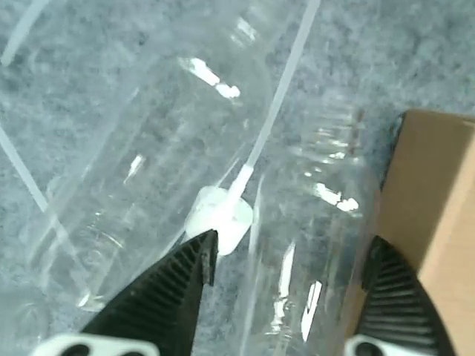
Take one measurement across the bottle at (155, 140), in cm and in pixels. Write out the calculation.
Physical size ≈ 4.6 cm
Edge pixels: (117, 117), (221, 180)
Apparent size = √((221 − 117)² + (180 − 117)²) = 122 px
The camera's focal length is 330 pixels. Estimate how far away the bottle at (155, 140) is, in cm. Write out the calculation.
Distance = focal length × physical size ÷ apparent size = 330 × 4.6 ÷ 122 = 12.4 cm
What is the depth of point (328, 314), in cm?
14.6
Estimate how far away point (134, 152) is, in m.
0.129
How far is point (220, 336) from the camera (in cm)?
15.8
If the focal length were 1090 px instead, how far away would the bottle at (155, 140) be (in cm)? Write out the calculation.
Distance = focal length × physical size ÷ apparent size = 1090 × 4.6 ÷ 122 = 41.1 cm
